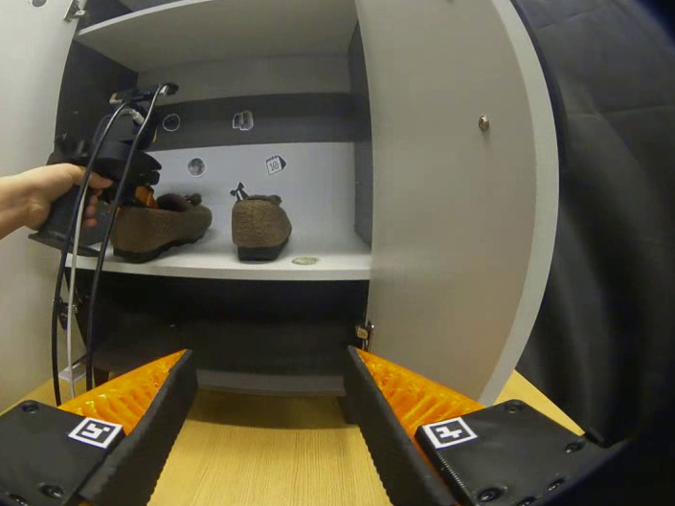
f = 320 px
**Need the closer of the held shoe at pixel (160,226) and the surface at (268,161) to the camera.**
The held shoe at pixel (160,226) is in front.

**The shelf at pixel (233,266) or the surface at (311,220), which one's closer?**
I'd say the shelf at pixel (233,266).

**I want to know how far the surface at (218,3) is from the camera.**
Depth: 29.2 centimetres.

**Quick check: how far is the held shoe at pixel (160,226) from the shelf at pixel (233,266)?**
I get 12.7 centimetres.

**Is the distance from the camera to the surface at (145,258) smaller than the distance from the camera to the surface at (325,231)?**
yep

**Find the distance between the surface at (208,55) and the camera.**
48.2 centimetres from the camera.

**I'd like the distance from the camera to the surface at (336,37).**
That's 46.5 centimetres.

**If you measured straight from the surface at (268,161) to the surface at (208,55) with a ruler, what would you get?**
They're about 31.2 centimetres apart.

